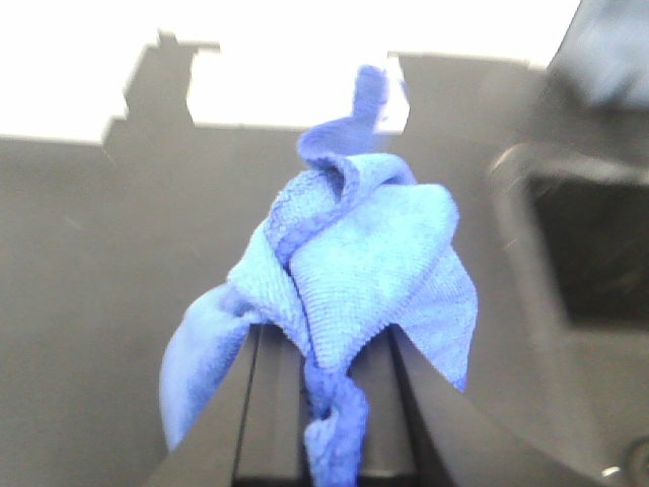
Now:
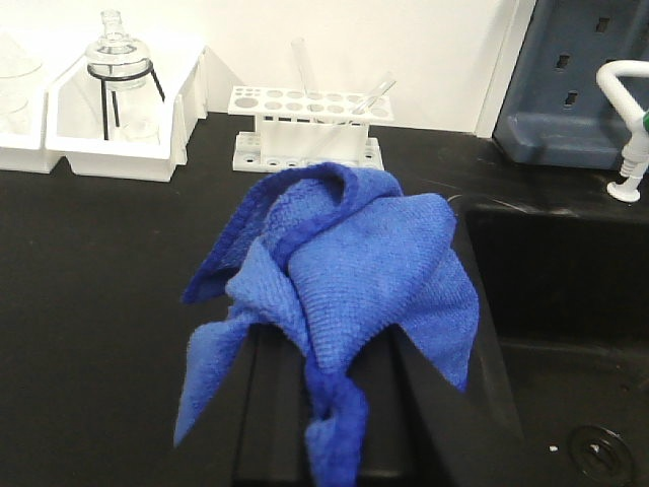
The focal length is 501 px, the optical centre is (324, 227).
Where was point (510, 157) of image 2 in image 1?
[583, 92]
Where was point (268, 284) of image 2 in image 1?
moved
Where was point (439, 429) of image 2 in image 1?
on the gripper
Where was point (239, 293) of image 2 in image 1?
moved
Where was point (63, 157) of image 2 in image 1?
out of view
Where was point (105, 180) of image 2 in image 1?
[27, 142]
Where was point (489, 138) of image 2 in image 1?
[550, 64]
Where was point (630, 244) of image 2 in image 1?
out of view
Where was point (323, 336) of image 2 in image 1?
moved
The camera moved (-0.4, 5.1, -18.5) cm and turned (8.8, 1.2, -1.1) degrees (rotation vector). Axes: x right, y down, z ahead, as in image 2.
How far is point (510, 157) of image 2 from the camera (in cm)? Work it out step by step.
Match in image 1: (583, 92)
Lens distortion: small
Without the rotation = (583, 92) rotated by (-8.8, -1.2, 1.1) degrees = (565, 177)
Shift in x = 565 - 510 = 55 px
Pixels from centre = 565 - 324 = 241 px
Depth = (focal length * move right - pixels from centre * move ahead) / shift = (501 * (-0.4) - 241 * (-18.5)) / 55 = (-200.4 - (-4458.5)) / 55 = 4258.1 / 55 = 77.4 cm
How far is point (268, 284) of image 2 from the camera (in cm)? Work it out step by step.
Match in image 1: it moved, so can't triangulate
Estimated depth ≈ 10.9 cm
